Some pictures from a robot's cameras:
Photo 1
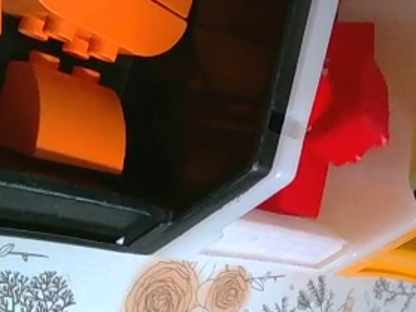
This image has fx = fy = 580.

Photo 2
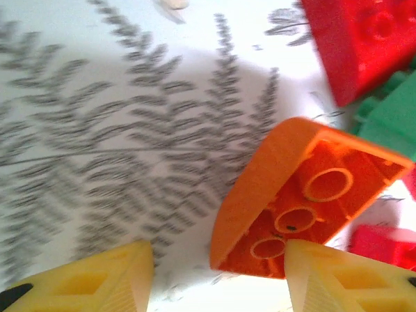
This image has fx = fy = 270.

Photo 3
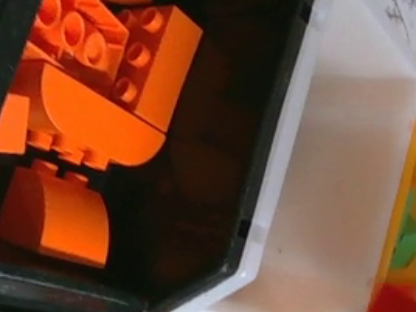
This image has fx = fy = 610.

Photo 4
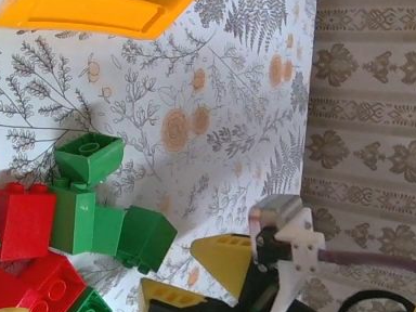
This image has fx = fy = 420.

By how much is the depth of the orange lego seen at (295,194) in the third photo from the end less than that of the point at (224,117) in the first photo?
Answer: 4.7 inches
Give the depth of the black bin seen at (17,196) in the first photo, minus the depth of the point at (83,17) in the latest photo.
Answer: -2.2 inches
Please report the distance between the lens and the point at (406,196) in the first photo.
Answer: 10.7 inches
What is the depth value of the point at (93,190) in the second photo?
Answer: 3.5 inches
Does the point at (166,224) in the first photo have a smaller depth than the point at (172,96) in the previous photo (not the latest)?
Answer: yes
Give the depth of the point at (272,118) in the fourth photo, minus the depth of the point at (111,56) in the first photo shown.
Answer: 13.7 inches
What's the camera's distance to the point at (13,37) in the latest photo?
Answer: 9.3 inches
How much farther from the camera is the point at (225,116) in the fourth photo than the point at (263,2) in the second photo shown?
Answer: 13.8 inches
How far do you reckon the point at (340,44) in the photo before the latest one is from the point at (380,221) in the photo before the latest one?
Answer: 3.7 inches
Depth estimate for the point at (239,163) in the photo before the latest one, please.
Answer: 9.1 inches
